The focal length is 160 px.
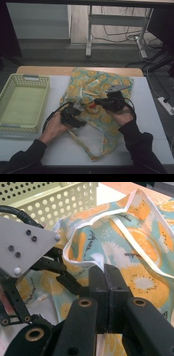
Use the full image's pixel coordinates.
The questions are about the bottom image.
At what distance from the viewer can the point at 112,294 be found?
3.15 inches

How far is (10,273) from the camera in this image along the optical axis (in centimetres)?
14.0

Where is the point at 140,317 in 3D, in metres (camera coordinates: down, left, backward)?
(0.019, -0.022, -0.063)

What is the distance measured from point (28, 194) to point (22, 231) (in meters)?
0.388

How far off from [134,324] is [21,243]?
12.2 cm

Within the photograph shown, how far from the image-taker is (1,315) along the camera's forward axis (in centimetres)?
16.7

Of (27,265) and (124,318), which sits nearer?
(124,318)

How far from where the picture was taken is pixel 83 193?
0.342m

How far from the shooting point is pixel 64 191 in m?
0.310

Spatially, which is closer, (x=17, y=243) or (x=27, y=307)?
(x=17, y=243)

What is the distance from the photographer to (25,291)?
0.240 metres

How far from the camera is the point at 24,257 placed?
0.147 meters

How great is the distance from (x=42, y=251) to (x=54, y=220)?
0.208m

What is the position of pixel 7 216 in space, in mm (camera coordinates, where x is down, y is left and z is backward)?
(-93, 141, -279)

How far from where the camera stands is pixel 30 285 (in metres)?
0.241

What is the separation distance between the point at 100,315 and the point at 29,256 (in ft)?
0.312

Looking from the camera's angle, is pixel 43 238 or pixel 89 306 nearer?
pixel 89 306

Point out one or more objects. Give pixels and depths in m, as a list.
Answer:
- basket (25,196): 0.461 m
